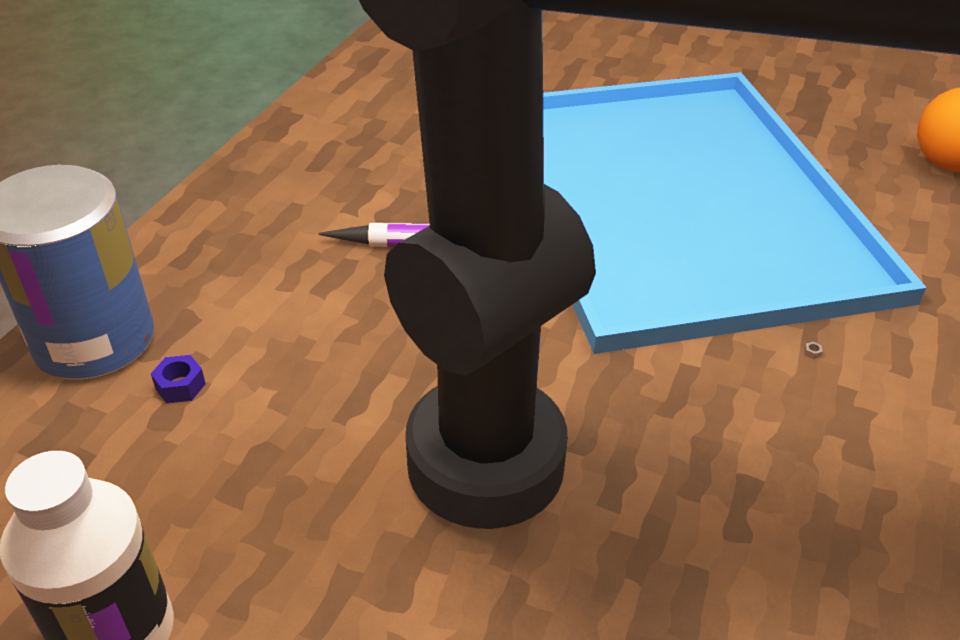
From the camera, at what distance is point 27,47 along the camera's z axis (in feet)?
7.335

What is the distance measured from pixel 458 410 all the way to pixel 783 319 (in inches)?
10.14

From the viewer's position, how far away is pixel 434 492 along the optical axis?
500mm

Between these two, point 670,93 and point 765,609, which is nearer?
point 765,609

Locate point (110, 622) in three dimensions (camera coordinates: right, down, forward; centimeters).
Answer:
(-15.9, 13.0, 41.8)

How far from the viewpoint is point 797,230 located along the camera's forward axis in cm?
70.0

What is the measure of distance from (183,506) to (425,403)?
5.51 inches

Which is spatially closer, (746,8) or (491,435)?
(746,8)

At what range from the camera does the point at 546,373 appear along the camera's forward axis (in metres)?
0.595

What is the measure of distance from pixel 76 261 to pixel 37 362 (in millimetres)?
92

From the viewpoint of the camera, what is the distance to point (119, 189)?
71.76 inches

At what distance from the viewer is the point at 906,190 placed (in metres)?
0.744

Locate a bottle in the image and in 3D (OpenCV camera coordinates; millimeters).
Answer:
(81,555), at (-161, 95, 393)

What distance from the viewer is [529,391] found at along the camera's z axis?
0.477 metres

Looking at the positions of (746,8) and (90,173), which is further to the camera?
(90,173)

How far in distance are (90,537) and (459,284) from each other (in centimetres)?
18.2

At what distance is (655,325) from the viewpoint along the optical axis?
23.84 inches

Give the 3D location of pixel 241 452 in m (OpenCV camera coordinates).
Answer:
(-0.134, 0.075, 0.546)

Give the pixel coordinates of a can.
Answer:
(71, 272)
